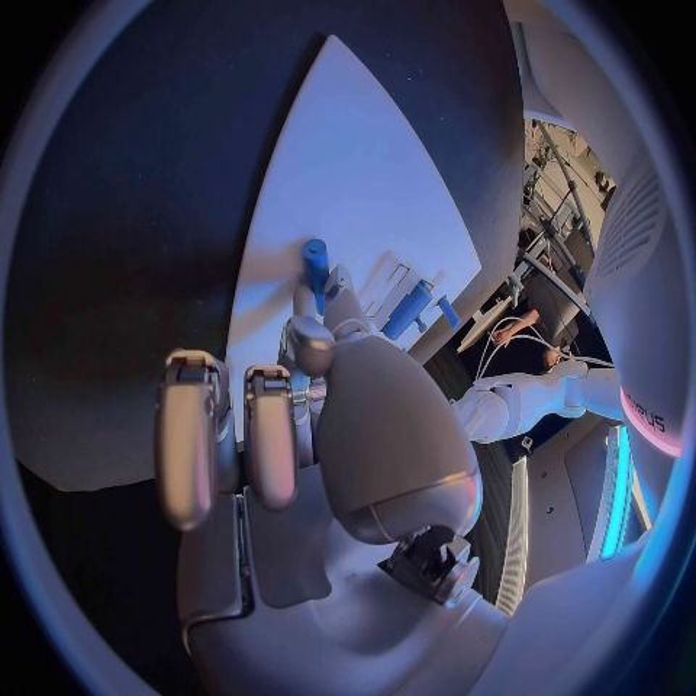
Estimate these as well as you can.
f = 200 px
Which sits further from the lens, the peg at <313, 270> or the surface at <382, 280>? the surface at <382, 280>
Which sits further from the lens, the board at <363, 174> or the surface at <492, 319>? the surface at <492, 319>
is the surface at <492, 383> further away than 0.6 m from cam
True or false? false
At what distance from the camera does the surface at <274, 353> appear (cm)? 17 cm
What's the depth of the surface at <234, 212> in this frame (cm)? 8 cm
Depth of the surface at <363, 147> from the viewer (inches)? 3 in
